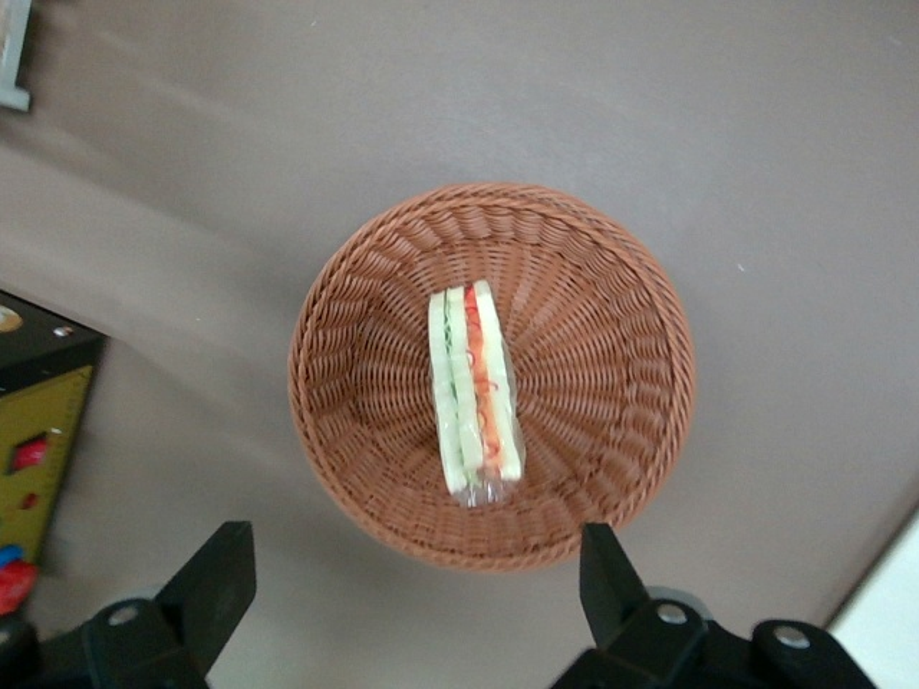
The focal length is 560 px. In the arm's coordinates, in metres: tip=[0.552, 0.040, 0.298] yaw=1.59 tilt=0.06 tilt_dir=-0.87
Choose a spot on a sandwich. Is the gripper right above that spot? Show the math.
Sandwich: at (477, 392)
Where the gripper would land: (457, 366)
Error right in the picture ~ 0.014 m
Error up in the picture ~ -0.015 m
Picture right, in the arm's axes = (cos(yaw), sin(yaw)) = (cos(1.59), sin(1.59)) = (-0.019, 1.000)
Picture up, in the arm's axes = (-sin(yaw), cos(yaw)) = (-1.000, -0.019)
Move = error right * picture right + error up * picture up = 0.014 * (-0.019, 1.000) + (-0.015) * (-1.000, -0.019) = (0.015, 0.014) m
New position = tip + move = (0.552, 0.040) + (0.015, 0.014) = (0.567, 0.054) m
Distance to move = sqrt(0.015**2 + 0.014**2) = 0.021 m
Lined up (within 0.02 m)? 0.021 >= 0.02, so no
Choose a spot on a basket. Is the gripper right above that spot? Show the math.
Basket: at (632, 447)
Where the gripper would land: (457, 366)
Error right in the picture ~ 0.132 m
Error up in the picture ~ -0.077 m
Picture right, in the arm's axes = (cos(yaw), sin(yaw)) = (cos(1.59), sin(1.59)) = (-0.019, 1.000)
Picture up, in the arm's axes = (-sin(yaw), cos(yaw)) = (-1.000, -0.019)
Move = error right * picture right + error up * picture up = 0.132 * (-0.019, 1.000) + (-0.077) * (-1.000, -0.019) = (0.074, 0.133) m
New position = tip + move = (0.552, 0.040) + (0.074, 0.133) = (0.626, 0.173) m
Distance to move = sqrt(0.074**2 + 0.133**2) = 0.152 m
Lined up (within 0.02 m)? 0.152 >= 0.02, so no
